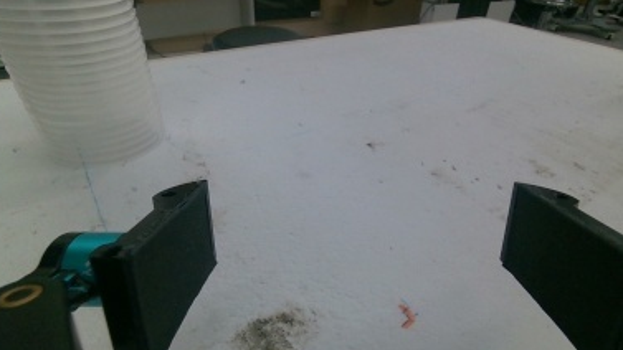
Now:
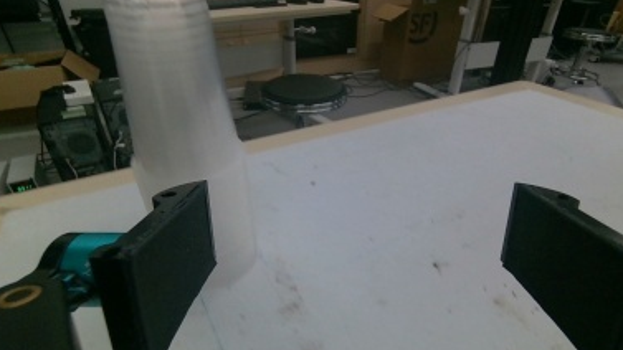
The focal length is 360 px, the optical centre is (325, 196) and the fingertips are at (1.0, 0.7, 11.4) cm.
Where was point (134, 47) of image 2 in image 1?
out of view
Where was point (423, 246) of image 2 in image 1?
[359, 130]
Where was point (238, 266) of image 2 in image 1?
[139, 145]
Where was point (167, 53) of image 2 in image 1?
out of view
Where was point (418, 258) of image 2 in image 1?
[352, 139]
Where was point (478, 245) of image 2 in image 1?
[420, 130]
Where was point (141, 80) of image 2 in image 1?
out of view
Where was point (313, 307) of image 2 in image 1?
[221, 179]
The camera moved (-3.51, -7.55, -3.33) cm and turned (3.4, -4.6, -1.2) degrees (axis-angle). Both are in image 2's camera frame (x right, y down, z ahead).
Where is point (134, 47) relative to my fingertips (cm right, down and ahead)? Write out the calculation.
Same point in image 1: out of view, so can't triangulate
Depth ≈ 17.2 cm
Right of the camera = (x − centre x) × depth ÷ focal length = (134 − 325) × 17.2 ÷ 360 = -9.1 cm
Down from the camera = (y − centre y) × depth ÷ focal length = (47 − 196) × 17.2 ÷ 360 = -7.1 cm
From the fingertips = (right, down, depth) − fingertips = (-9.1, -7.1, 17.2) − (1.0, 0.7, 11.4) = (-10.1, -7.8, 5.8) cm
Between the fingers? no
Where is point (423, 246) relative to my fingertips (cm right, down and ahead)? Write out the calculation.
Same point in image 1: (359, 130)
Lens distortion: small
Without the rotation = (359, 130) rotated by (-3.4, 4.6, 1.2) degrees = (389, 152)
Parallax in y = 152 − 246 = -94 px
Pixels from centre = 152 − 196 = -44 px
Depth = (focal length × move down − pixels from centre × move ahead) ÷ parallax = (360 × (-7.55) − (-44) × (-3.33)) ÷ (-94) = (-2718 − 146.52) ÷ (-94) = -2864.52 ÷ (-94) = 30.5 cm
Right of the camera = (x − centre x) × depth ÷ focal length = (423 − 325) × 30.5 ÷ 360 = 8.3 cm
Down from the camera = (y − centre y) × depth ÷ focal length = (246 − 196) × 30.5 ÷ 360 = 4.2 cm
From the fingertips = (right, down, depth) − fingertips = (8.3, 4.2, 30.5) − (1.0, 0.7, 11.4) = (7.3, 3.5, 19.1) cm
Between the fingers? no
